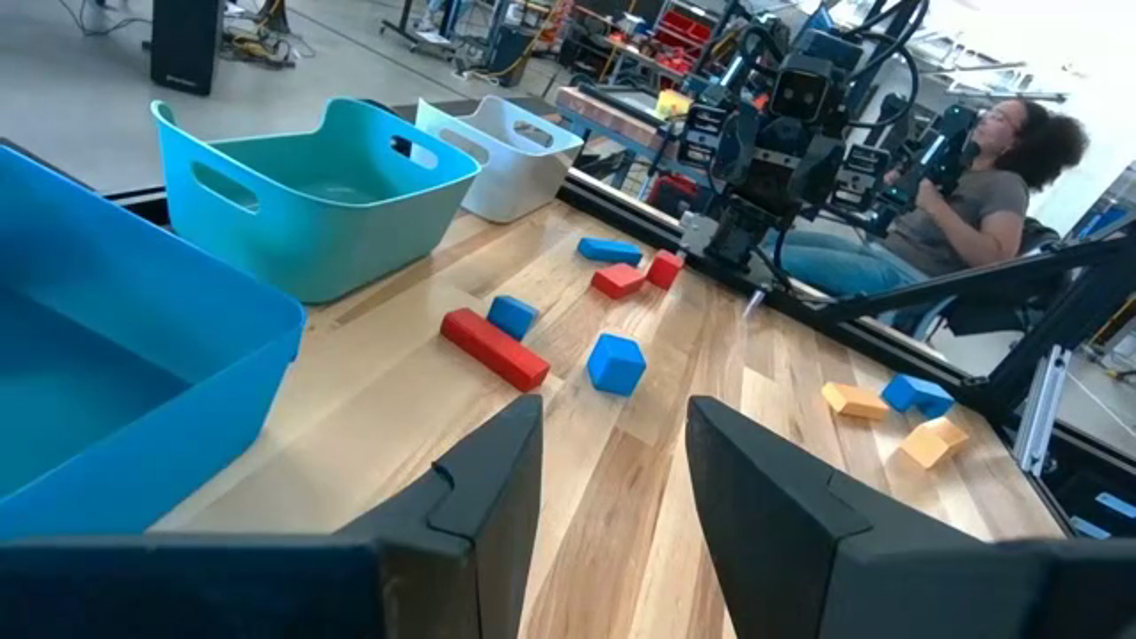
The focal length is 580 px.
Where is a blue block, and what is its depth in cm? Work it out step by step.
Pixel: (616, 364)
Endpoints: (604, 389), (628, 340)
Size in the image = sqrt((628 - 604)^2 + (389 - 340)^2) = 55 px
Real size ≈ 3.9 cm
Distance from the camera = focal length * real size / size in the image = 580 * 3.9 / 55 = 41.1 cm
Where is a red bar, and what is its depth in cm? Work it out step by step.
Pixel: (480, 338)
Endpoints: (448, 315), (540, 381)
Size in the image = sqrt((540 - 448)^2 + (381 - 315)^2) = 113 px
Real size ≈ 7.7 cm
Distance from the camera = focal length * real size / size in the image = 580 * 7.7 / 113 = 39.5 cm
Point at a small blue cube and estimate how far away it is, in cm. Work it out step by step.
Pixel: (909, 391)
Endpoints: (886, 388), (951, 406)
Size in the image = sqrt((951 - 886)^2 + (406 - 388)^2) = 67 px
Real size ≈ 7.0 cm
Distance from the camera = focal length * real size / size in the image = 580 * 7.0 / 67 = 60.6 cm
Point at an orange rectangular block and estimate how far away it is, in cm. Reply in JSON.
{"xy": [854, 402], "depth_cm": 53.3}
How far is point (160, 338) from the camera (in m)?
0.268
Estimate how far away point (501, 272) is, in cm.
50.1
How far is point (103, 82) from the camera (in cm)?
253.3
